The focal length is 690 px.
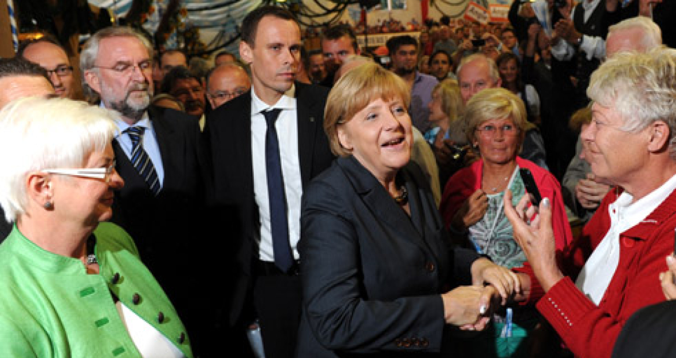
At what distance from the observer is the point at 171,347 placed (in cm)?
201

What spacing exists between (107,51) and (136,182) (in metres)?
0.69

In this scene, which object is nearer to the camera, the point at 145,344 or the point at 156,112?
the point at 145,344

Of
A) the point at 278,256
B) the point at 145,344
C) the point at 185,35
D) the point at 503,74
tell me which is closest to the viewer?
the point at 145,344

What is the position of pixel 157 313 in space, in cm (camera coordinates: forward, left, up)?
(200, 52, -39)

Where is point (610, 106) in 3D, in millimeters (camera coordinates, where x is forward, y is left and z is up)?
(2037, -807, 213)

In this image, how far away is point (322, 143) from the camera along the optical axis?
3252 millimetres

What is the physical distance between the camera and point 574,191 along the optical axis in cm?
379

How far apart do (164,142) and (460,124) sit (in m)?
1.83

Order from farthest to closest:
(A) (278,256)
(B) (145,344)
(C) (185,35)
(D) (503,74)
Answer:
(C) (185,35), (D) (503,74), (A) (278,256), (B) (145,344)

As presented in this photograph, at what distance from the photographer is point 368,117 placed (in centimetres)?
234

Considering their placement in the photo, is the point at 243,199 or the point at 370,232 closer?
the point at 370,232

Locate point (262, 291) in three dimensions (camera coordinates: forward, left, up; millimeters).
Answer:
(3199, 350, -524)

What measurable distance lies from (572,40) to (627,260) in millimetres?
3785

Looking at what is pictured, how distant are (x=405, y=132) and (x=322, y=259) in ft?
1.88

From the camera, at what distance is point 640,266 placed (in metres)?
1.90

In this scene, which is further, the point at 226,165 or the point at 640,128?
the point at 226,165

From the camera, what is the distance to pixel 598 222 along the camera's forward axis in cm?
251

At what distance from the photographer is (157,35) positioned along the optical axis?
9.47 metres

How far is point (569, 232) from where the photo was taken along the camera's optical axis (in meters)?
3.23

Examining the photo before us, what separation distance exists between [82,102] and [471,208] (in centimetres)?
197

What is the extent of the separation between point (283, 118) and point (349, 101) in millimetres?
1048

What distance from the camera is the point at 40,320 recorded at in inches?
66.3
